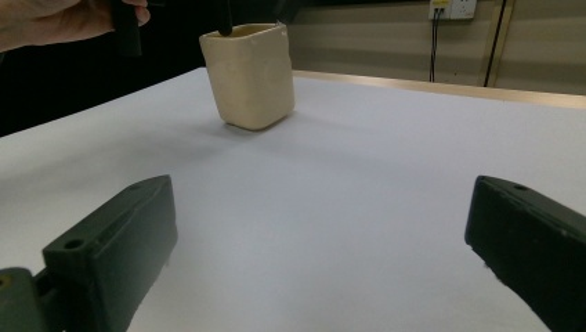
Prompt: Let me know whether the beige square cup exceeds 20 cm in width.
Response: No.

